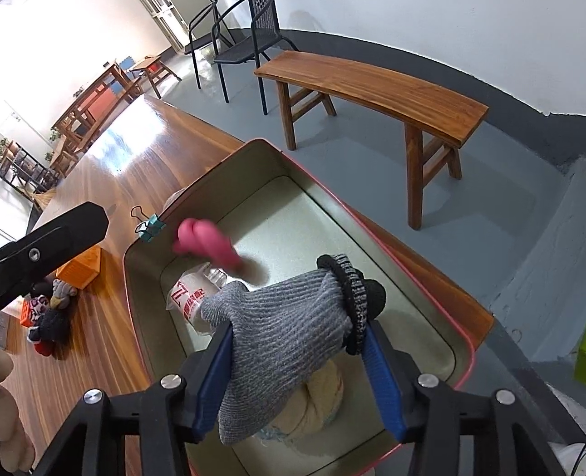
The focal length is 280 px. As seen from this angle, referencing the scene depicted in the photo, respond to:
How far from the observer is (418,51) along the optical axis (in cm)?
112.5

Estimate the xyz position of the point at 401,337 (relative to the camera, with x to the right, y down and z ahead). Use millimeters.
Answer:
(74, 67, 171)

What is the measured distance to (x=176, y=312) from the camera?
24.4 centimetres

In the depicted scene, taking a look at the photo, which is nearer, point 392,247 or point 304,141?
point 392,247

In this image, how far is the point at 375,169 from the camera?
118.0 centimetres

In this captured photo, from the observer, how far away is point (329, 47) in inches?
65.20

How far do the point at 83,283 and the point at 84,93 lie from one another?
123.40 inches

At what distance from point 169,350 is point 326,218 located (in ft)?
0.57

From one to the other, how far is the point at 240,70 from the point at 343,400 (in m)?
2.65

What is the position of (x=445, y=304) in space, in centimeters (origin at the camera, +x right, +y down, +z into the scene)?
(10.5, 4.5, 16.9)

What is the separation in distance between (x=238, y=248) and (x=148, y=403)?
198 millimetres

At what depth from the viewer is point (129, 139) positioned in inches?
20.42

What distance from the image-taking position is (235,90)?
2003 millimetres

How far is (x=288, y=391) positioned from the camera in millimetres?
103

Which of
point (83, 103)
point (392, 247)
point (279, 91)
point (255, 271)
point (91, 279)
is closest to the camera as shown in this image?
point (392, 247)

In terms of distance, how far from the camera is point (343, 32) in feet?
4.69

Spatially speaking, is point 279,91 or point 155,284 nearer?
point 155,284

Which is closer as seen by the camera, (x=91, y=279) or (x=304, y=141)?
(x=91, y=279)

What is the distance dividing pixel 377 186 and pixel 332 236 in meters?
0.99

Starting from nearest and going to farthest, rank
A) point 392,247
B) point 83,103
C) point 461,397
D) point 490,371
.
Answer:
point 461,397 → point 392,247 → point 490,371 → point 83,103

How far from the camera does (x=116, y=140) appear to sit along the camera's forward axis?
55.8 centimetres

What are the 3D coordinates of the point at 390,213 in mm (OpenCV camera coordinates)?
(384, -100, 1057)

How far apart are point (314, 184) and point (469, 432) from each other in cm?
17.8
